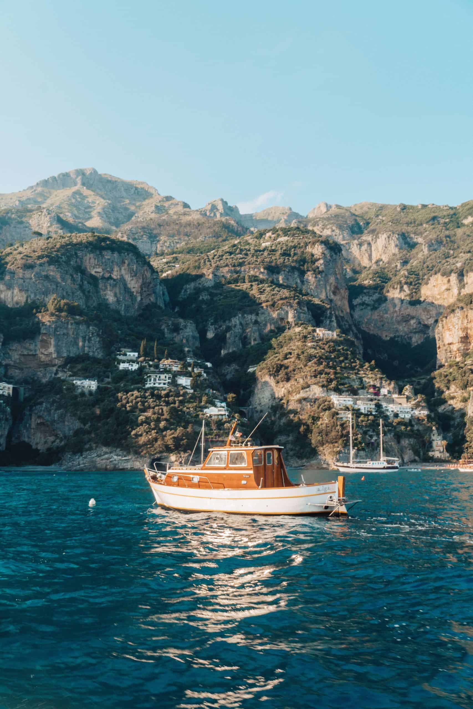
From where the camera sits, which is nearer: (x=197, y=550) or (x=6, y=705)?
(x=6, y=705)

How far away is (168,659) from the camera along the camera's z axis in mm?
12688

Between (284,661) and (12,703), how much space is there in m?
5.94

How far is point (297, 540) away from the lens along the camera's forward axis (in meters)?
27.2

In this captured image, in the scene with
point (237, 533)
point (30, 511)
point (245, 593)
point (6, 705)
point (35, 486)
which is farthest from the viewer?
point (35, 486)

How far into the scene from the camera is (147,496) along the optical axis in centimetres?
5128

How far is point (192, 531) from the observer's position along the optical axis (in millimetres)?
30078

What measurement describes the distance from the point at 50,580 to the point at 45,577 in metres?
0.53

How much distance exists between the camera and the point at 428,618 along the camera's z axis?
15.8 meters

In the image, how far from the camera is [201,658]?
12.8 meters

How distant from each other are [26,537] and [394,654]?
21.9 meters

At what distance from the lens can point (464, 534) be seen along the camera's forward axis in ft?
94.1

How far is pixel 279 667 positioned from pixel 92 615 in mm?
6274

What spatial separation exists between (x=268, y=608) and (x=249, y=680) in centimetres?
500

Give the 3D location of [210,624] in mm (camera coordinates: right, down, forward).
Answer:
(-733, 7604, 15102)

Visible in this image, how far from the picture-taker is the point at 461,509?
39.8m

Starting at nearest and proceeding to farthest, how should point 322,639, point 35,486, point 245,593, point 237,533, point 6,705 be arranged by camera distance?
1. point 6,705
2. point 322,639
3. point 245,593
4. point 237,533
5. point 35,486

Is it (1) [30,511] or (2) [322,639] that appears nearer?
(2) [322,639]

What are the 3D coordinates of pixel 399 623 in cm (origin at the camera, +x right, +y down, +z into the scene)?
(463, 765, 1524)

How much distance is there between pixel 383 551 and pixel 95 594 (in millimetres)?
13363

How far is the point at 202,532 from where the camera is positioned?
29.7 m

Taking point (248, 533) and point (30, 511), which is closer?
point (248, 533)

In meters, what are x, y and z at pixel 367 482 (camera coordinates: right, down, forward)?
(18.11, 17.66, 74.31)
